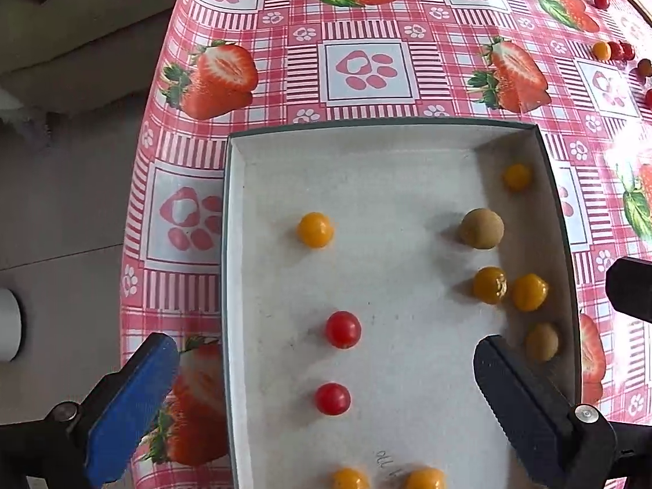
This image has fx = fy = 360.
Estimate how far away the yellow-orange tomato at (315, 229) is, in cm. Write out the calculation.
Actual size: about 2.2 cm
Edge pixels: (302, 217), (328, 242)
Size in the image = sqrt((328 - 302)^2 + (242 - 217)^2) = 36 px
Distance from the camera = focal length * actual size / size in the image = 360 * 2.2 / 36 = 22.0 cm
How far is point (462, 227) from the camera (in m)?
0.211
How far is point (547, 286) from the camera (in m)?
0.191
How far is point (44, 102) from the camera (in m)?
0.747
